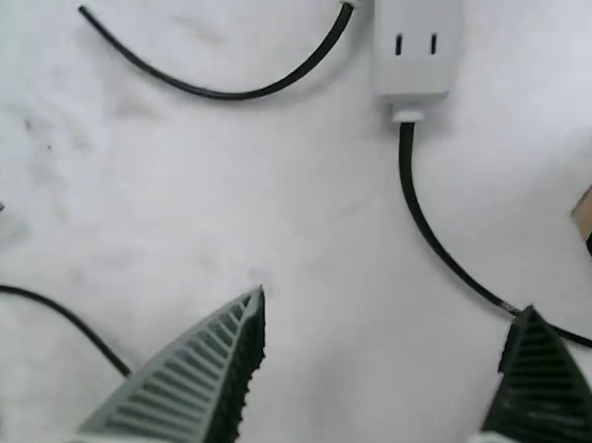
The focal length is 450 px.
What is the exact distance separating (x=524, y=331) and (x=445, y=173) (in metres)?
0.09

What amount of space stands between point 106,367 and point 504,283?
0.18 metres

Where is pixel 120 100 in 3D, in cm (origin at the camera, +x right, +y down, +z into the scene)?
(-7.8, -5.4, 19.7)

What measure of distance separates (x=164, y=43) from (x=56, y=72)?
52mm

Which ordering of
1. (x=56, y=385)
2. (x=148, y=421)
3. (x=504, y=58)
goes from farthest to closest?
(x=56, y=385) → (x=504, y=58) → (x=148, y=421)

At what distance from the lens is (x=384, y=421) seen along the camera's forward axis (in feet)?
0.65

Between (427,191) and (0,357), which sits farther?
(0,357)

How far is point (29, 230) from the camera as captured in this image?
0.21 m

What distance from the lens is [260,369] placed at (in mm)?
203

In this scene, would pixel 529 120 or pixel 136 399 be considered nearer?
pixel 136 399

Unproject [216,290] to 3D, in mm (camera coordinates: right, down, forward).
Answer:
(-36, 31, 201)

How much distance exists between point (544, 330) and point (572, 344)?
0.10m

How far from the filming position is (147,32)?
0.627 ft

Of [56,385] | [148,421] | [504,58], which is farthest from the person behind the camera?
[56,385]

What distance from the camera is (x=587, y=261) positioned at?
176 mm

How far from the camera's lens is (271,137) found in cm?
18.9

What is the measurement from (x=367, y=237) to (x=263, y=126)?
6.4 cm

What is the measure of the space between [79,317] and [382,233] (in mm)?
148

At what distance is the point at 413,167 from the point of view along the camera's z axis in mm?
181

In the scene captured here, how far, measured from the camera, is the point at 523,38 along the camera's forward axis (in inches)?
6.73

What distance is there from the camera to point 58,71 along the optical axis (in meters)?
0.20

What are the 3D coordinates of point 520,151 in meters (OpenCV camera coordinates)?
(0.087, -0.027, 0.175)

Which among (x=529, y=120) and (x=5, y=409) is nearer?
(x=529, y=120)
